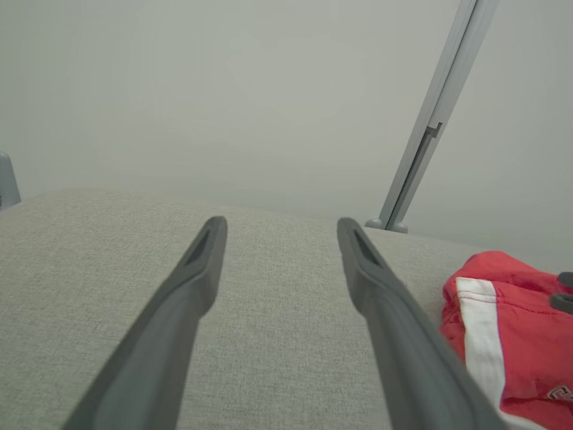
distance camera the point at (359, 60)
Round it. Tell me briefly.
About 58cm.
Distance from the point at (107, 282) to the point at (333, 60)? Round it. Tell me briefly.
About 55cm, straight-line.
Find the depth of the point at (107, 282). Round it. Tell me briefly.
26cm.
distance from the point at (271, 312) to the point at (513, 138)? Round it. Tell me briefly.
The distance is about 70cm.
distance from camera to the point at (513, 138)? Round it. Tell me briefly.
About 63cm from the camera.
Roughly how far is the point at (34, 33) from the point at (359, 60) in the actual scene? Round it. Tell me briefly.
Close to 67cm.
